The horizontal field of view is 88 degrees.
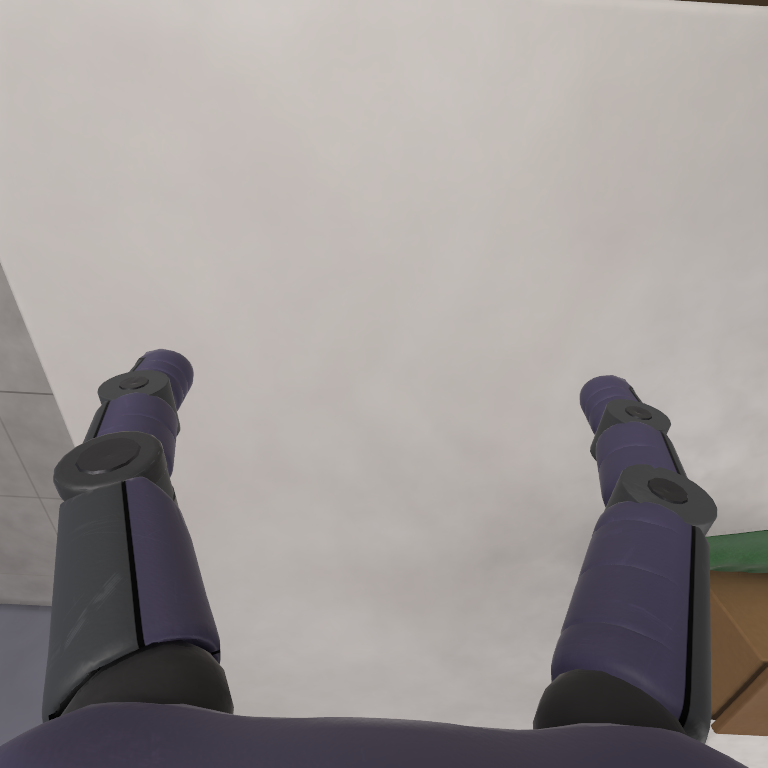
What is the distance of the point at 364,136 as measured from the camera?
0.867 feet

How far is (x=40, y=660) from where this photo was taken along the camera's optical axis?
5.754 ft

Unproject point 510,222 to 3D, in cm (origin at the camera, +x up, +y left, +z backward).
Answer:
(11.7, -9.2, -28.8)

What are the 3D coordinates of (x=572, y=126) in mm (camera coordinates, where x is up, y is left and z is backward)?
(168, -123, -259)

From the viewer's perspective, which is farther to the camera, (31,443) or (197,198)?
(31,443)

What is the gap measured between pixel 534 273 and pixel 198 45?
0.267 metres

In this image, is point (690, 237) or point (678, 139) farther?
point (690, 237)

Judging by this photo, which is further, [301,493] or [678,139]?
[301,493]

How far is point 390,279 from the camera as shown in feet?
1.016

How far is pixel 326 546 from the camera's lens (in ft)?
1.505

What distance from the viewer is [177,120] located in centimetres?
26.2

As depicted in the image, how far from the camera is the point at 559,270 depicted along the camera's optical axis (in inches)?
11.96

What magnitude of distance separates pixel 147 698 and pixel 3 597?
2.813m

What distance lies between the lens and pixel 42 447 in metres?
1.483

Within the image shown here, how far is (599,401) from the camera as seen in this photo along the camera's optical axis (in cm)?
12.4

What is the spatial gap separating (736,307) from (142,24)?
458 mm

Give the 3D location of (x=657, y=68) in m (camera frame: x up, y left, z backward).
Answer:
(0.194, -0.168, -0.244)

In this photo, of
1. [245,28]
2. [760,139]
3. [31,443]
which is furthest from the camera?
[31,443]

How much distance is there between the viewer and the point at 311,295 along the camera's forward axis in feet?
1.040

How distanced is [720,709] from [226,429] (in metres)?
0.592

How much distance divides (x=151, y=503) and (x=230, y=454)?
0.345 m

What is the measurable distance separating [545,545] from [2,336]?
1655mm

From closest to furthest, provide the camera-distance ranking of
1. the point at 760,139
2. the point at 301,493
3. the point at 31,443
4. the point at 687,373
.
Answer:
the point at 760,139, the point at 687,373, the point at 301,493, the point at 31,443
